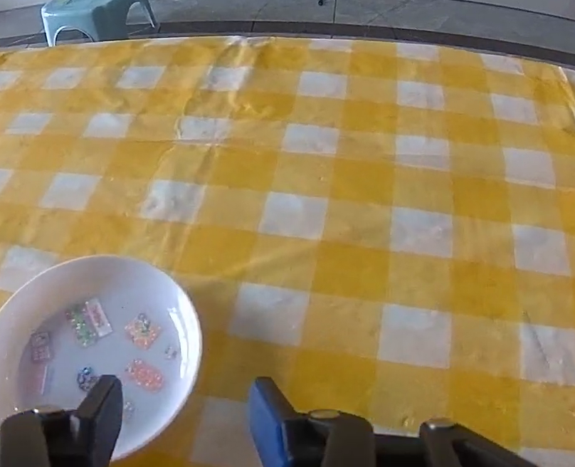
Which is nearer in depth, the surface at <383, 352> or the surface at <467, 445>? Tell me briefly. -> the surface at <467, 445>
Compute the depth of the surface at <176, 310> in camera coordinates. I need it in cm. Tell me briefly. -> 21 cm or so.
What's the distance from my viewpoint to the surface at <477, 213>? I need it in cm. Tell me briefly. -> It's about 25 cm away.
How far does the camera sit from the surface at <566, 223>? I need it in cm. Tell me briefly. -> Somewhere near 25 cm.
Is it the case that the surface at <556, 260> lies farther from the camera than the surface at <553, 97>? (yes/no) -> no
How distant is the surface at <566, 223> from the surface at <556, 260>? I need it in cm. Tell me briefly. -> About 3 cm apart.
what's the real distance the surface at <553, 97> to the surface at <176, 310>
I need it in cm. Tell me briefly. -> Roughly 28 cm in a straight line.
